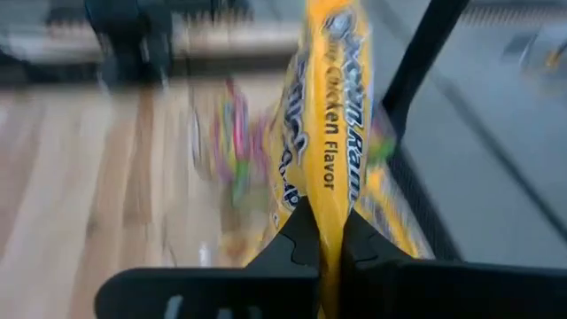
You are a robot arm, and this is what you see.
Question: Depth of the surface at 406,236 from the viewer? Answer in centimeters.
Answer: 29.3 centimeters

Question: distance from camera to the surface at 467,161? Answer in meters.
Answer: 1.530 meters

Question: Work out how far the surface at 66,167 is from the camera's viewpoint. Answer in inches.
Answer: 16.8 inches

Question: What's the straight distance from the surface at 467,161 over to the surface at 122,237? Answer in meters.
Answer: 1.655 meters

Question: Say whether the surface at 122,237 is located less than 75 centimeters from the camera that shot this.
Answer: yes

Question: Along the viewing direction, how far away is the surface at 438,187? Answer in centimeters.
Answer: 142.7 centimeters

